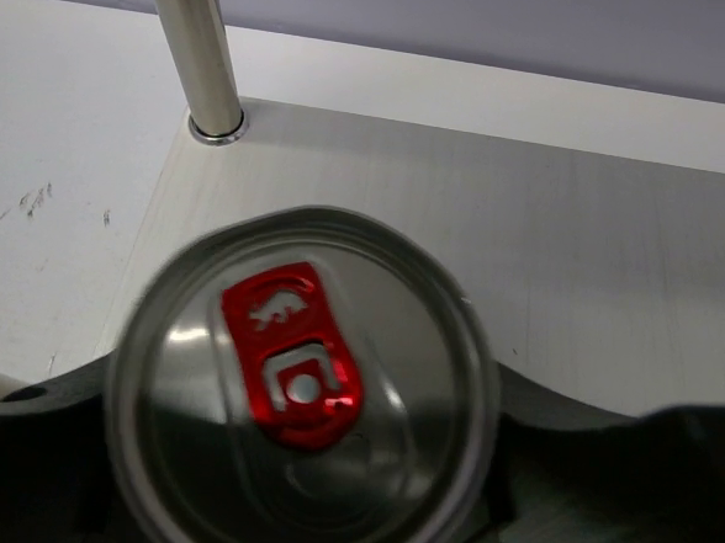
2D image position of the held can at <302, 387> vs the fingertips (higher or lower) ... lower
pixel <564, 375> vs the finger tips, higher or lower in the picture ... lower
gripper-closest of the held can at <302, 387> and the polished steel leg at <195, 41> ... the held can
